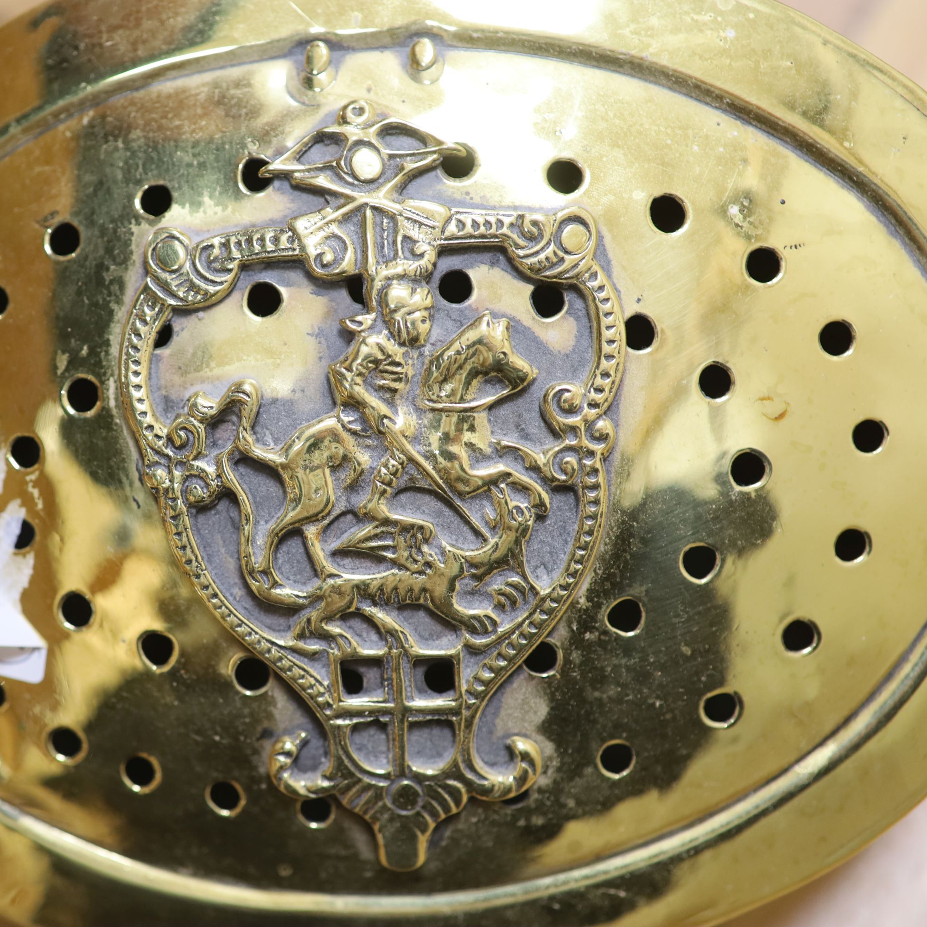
Question: Estimate the distance from the camera to the rearing horse @ column 349, row 460.
a. 0.111 metres
b. 0.067 metres
c. 0.185 metres
d. 0.308 metres
Answer: c

Question: Checking: how far is the spot at column 520, row 553 from the applied brass crest @ column 388, row 474?
Answer: 0.020 metres.

Question: I want to know how far the applied brass crest @ column 388, row 474 is from the camera.
a. 0.185 metres
b. 0.264 metres
Answer: a

Question: How far is the spot at column 890, row 183 away from the rearing horse @ column 349, row 460?
a. 0.144 metres
b. 0.081 metres
Answer: b

Question: Find the depth of the spot at column 520, row 553.
a. 0.104 metres
b. 0.337 metres
c. 0.187 metres
d. 0.057 metres
Answer: c

Question: Checking: how far is the spot at column 454, row 60 from my camera right now?
a. 1.189 metres
b. 0.351 metres
c. 0.191 metres
d. 0.646 metres
Answer: c

Question: What depth would a depth sensor at the camera report for the spot at column 433, row 685?
a. 0.126 metres
b. 0.192 metres
Answer: b

Question: Taking depth into account, what's the distance between the spot at column 454, row 60 and the spot at column 433, row 685?
a. 0.082 metres
b. 0.131 metres
Answer: a

